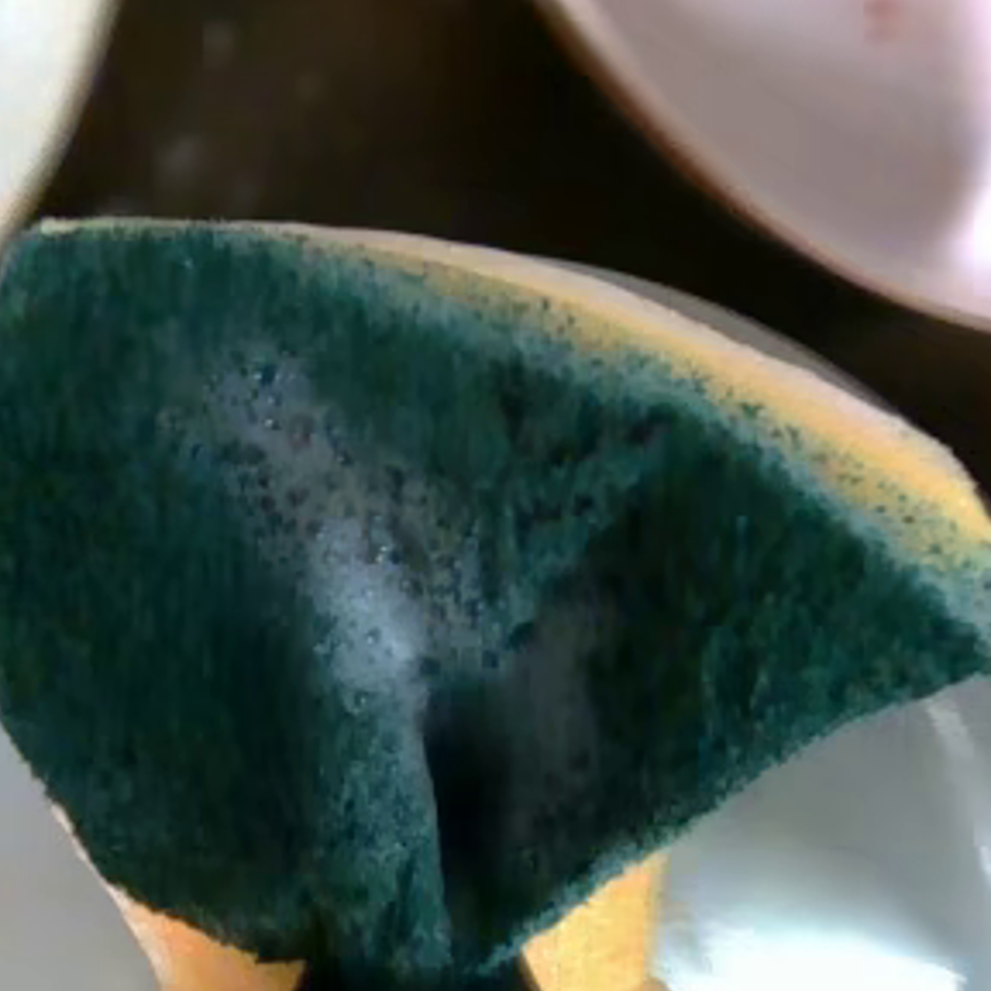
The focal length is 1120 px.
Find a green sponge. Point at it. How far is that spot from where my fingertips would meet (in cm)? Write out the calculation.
Where the fingertips would meet: at (415, 983), depth ≈ 9.5 cm
Green sponge: at (428, 590), depth ≈ 8.1 cm
Forward = object depth - fingertip depth = 8.1 - 9.5 = -1.4 cm
Right of the fingertips ≈ 0.1 cm
Down from the fingertips ≈ -3.4 cm
Total distance = √(forward² + right² + down²) = √((-1.4)² + 0.1² + (-3.4)²) = 3.7 cm
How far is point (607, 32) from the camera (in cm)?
12.5
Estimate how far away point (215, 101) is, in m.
0.138
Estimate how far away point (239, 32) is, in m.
0.138
